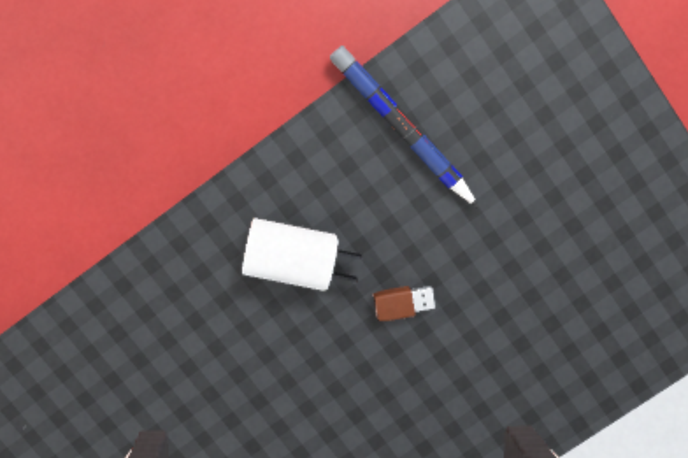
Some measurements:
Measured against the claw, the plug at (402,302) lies right.
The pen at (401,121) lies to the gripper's right.
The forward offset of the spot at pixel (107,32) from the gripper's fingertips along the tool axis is 21.6 cm.
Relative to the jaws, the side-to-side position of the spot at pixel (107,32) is 10.8 cm left.
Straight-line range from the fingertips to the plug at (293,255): 18.4 cm.
